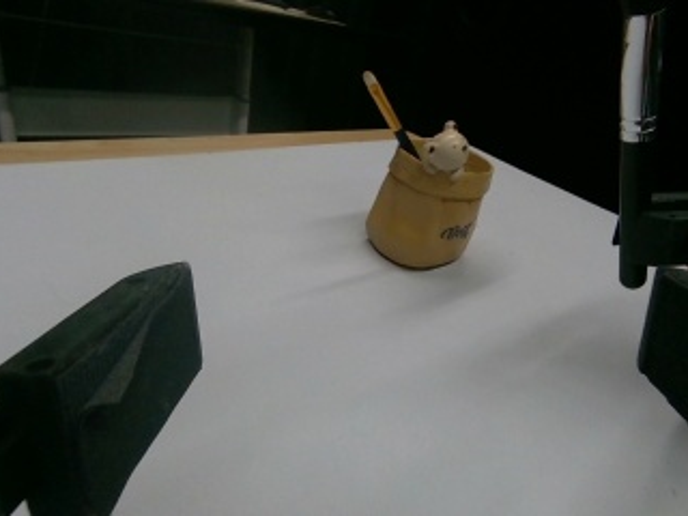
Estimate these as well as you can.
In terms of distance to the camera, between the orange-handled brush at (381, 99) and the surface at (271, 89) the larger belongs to the surface at (271, 89).
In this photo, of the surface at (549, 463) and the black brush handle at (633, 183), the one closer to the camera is the black brush handle at (633, 183).
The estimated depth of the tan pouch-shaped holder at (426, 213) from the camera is 13 inches.
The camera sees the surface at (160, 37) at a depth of 61 inches.
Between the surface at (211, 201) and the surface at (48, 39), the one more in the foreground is the surface at (211, 201).
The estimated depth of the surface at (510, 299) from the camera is 13 inches.
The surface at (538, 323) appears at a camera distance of 12 inches.
